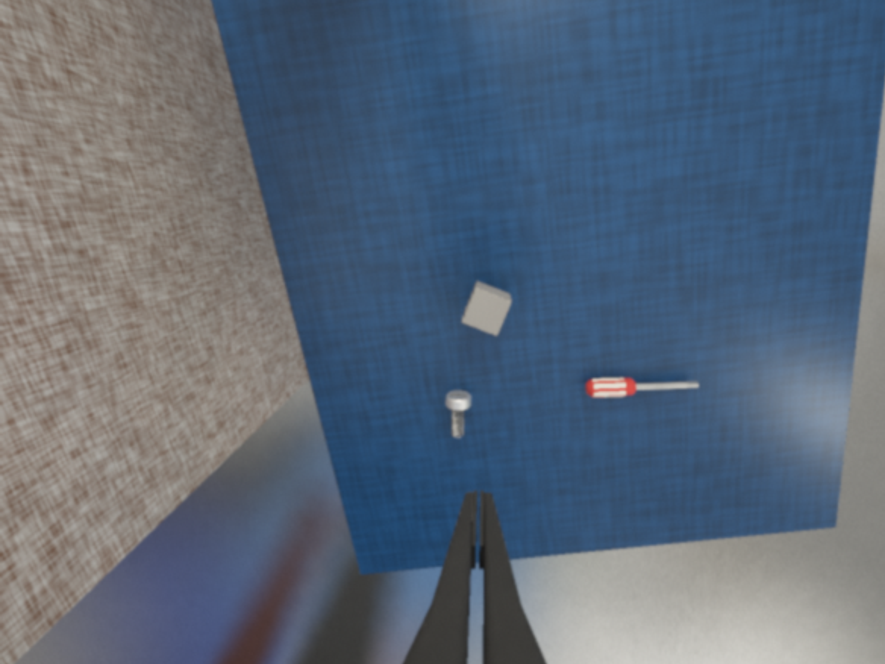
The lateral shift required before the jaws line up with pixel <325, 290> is 13.8 centimetres to the left.
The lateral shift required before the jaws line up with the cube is 0.4 centimetres to the right.
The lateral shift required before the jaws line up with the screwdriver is 13.1 centimetres to the right.
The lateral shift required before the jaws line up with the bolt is 2.3 centimetres to the left.
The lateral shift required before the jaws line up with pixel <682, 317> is 17.8 centimetres to the right.
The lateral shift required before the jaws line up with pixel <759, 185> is 22.7 centimetres to the right.
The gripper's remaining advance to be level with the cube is 20.4 centimetres.
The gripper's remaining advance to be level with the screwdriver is 22.0 centimetres.
